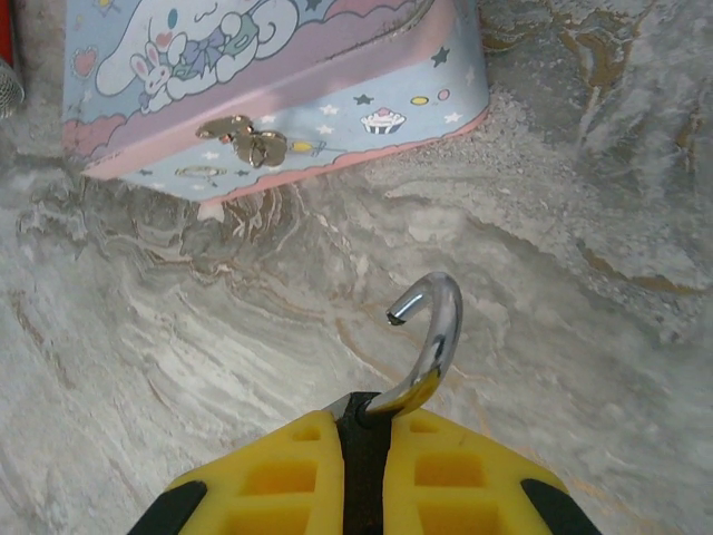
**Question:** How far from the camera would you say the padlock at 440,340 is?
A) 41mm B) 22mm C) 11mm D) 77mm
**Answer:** D

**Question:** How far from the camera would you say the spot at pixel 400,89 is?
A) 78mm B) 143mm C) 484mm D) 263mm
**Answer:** B

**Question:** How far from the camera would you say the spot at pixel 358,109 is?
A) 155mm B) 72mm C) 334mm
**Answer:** A

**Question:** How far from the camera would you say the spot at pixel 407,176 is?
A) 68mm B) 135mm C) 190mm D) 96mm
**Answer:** C

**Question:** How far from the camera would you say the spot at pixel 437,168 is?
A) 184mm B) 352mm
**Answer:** A

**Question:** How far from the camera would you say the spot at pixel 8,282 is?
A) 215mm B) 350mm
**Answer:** B

